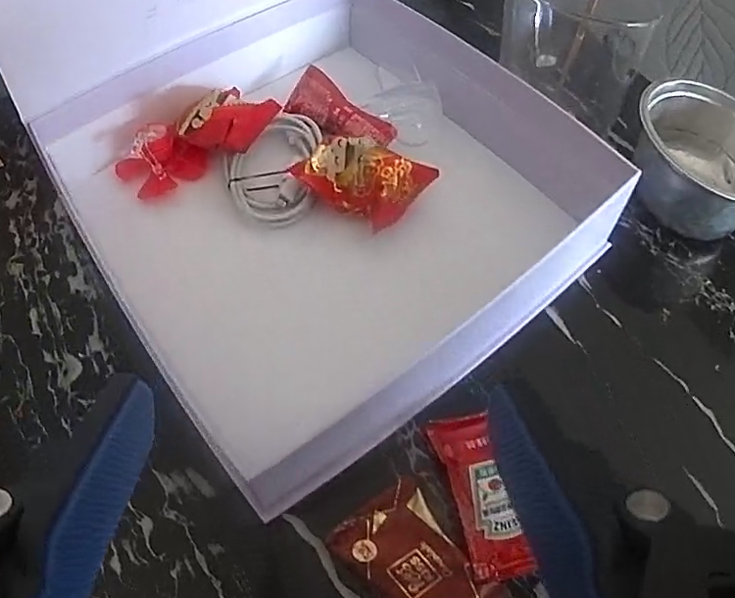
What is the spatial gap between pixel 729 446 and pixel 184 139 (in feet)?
1.059

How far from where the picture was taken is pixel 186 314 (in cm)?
28.0

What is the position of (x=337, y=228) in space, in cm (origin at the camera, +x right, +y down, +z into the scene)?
(-1.5, -3.6, 30.8)

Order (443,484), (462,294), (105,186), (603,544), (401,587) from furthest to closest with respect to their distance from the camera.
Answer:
(105,186) → (462,294) → (443,484) → (401,587) → (603,544)

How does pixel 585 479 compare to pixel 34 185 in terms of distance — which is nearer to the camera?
pixel 585 479

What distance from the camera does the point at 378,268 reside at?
298 mm

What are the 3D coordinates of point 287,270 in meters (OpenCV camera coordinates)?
(-0.039, -0.014, 0.295)

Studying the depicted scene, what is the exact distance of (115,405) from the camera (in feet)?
0.327

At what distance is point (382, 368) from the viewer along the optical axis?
10.70 inches

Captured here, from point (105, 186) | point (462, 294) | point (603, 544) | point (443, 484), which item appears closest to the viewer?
point (603, 544)

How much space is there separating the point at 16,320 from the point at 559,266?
0.880 feet

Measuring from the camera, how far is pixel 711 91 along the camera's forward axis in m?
0.308

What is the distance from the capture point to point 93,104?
28.9 cm

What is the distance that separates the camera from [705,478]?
244 mm

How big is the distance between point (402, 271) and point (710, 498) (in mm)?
191

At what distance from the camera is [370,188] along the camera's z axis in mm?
285

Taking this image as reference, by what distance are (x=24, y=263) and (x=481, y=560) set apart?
0.271 m

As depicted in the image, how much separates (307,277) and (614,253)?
0.546 feet

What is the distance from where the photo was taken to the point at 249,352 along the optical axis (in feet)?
0.892

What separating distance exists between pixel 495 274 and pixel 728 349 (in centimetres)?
13.7

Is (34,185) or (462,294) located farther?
(34,185)

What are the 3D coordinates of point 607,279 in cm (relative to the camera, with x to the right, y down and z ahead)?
(12.6, -0.7, 30.0)

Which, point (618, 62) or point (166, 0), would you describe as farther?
point (166, 0)
